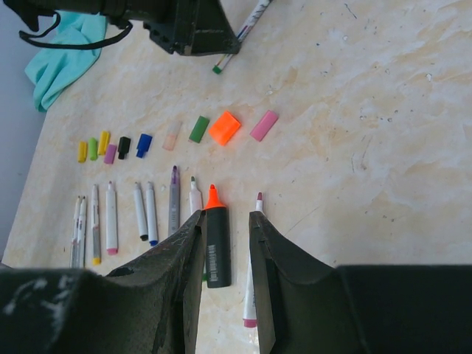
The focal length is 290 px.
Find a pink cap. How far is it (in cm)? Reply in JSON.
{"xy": [263, 125], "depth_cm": 28.1}
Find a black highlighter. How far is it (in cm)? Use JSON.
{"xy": [217, 254], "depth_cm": 26.6}
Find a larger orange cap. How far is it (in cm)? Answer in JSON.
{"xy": [224, 127], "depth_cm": 30.5}
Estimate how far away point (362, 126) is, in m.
0.229
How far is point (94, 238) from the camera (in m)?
0.410
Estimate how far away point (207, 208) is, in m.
0.286
